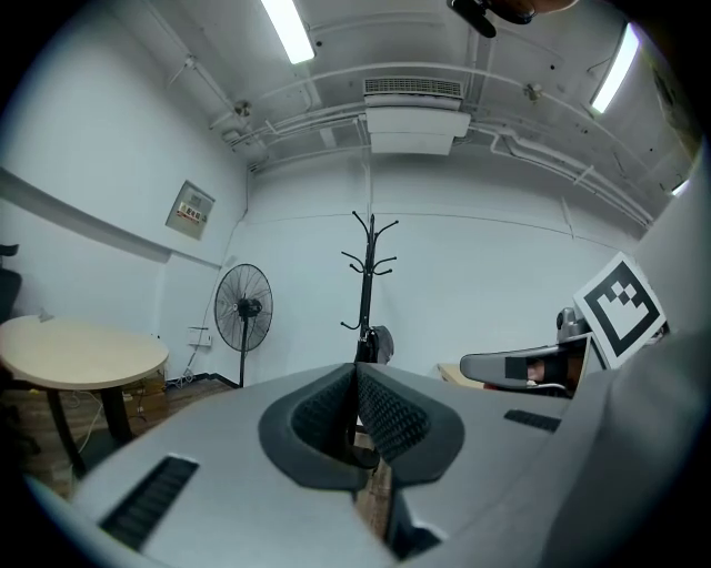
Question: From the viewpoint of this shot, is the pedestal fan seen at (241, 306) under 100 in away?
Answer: Yes

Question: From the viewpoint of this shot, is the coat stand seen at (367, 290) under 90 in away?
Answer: Yes

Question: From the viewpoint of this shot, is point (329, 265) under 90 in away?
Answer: Yes

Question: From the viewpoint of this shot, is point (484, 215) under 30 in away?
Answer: No

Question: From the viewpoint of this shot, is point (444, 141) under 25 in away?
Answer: No

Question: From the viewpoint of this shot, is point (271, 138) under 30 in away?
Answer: No

